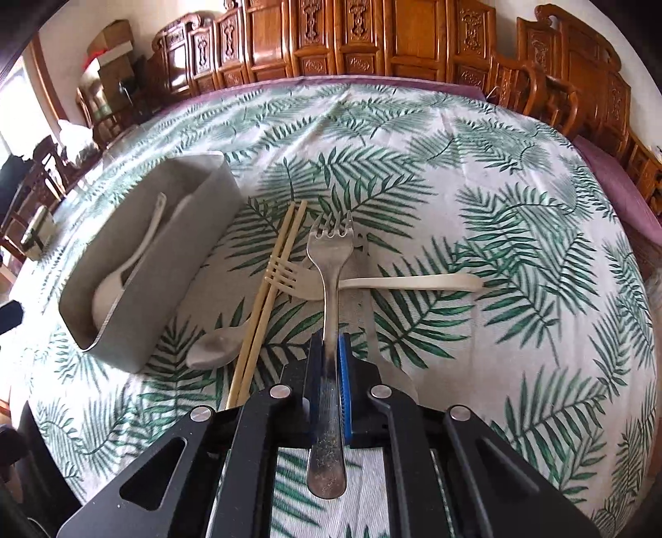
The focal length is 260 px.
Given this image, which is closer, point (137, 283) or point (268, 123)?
point (137, 283)

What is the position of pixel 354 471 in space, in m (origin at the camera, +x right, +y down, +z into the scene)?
(0.014, 0.105, 0.110)

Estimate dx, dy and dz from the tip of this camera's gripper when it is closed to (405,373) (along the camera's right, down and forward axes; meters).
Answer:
(0.042, 0.017, 0.005)

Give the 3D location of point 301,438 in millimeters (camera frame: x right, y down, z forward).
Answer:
(-9, 47, 65)

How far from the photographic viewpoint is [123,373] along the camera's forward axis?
151 mm

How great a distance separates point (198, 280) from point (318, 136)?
0.232 meters

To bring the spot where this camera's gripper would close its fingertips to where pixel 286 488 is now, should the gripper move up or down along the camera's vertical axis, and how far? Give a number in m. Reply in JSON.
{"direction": "down", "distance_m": 0.082}

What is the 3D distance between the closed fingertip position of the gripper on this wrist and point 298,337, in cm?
3.5

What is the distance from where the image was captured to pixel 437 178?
226 mm

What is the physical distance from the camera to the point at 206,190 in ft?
0.583

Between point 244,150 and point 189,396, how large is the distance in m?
0.302

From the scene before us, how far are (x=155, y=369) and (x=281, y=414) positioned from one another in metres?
0.144

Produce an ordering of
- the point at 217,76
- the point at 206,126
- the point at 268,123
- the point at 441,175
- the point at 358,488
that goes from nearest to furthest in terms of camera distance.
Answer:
the point at 358,488
the point at 441,175
the point at 268,123
the point at 206,126
the point at 217,76

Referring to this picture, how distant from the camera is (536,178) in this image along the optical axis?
22.3 cm

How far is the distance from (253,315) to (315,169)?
16.8cm

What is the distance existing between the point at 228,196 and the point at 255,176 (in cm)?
6.7

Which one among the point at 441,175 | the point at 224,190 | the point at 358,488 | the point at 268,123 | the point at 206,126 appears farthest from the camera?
the point at 206,126

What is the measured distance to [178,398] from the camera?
14.0 centimetres

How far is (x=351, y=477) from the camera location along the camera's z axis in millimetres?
109

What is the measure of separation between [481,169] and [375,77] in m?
0.863

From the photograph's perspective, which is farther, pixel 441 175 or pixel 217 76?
pixel 217 76

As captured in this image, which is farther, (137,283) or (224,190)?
(224,190)

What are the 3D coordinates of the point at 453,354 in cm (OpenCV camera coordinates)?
(7.6, 4.6, 13.9)

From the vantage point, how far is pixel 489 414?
11.5 centimetres

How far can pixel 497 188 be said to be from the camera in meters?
0.213

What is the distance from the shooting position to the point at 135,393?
142 mm

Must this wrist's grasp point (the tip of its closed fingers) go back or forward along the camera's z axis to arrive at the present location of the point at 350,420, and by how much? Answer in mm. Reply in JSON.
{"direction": "back", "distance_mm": 58}
